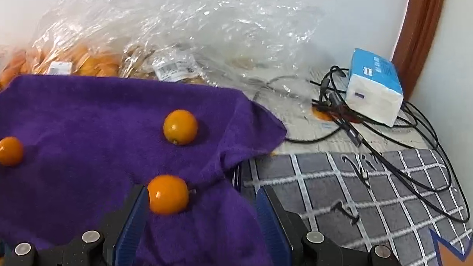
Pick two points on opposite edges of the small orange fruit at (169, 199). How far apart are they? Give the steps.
True size ≈ 3.0 cm
Edges: (166, 174), (171, 214)
Apparent size = √((171 - 166)² + (214 - 174)²) = 40 px
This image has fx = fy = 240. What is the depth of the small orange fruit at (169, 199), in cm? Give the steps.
Distance from the camera = focal length × true size / apparent size = 240 × 3.0 / 40 = 18.0 cm
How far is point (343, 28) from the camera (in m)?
0.363
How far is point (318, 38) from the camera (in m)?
0.381
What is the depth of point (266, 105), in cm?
29.3
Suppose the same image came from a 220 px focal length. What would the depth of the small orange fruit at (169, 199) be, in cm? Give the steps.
Distance from the camera = focal length × true size / apparent size = 220 × 3.0 / 40 = 16.5 cm
